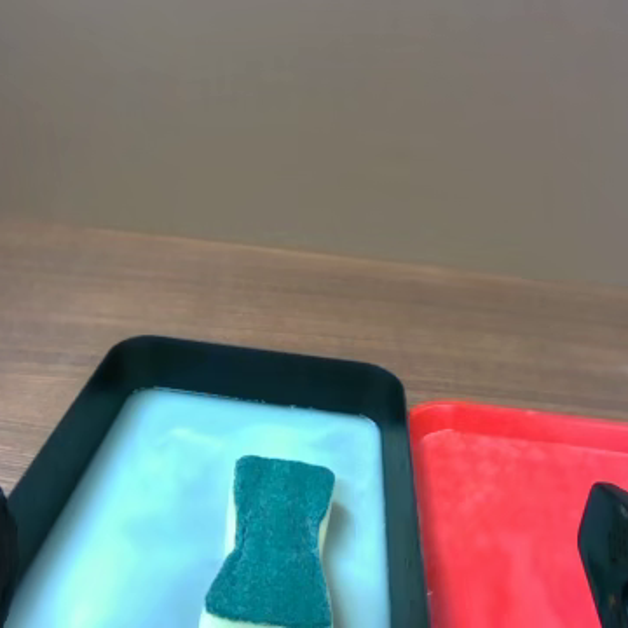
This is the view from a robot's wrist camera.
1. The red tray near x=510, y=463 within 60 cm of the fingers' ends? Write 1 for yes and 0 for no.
1
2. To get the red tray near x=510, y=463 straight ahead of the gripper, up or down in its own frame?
down
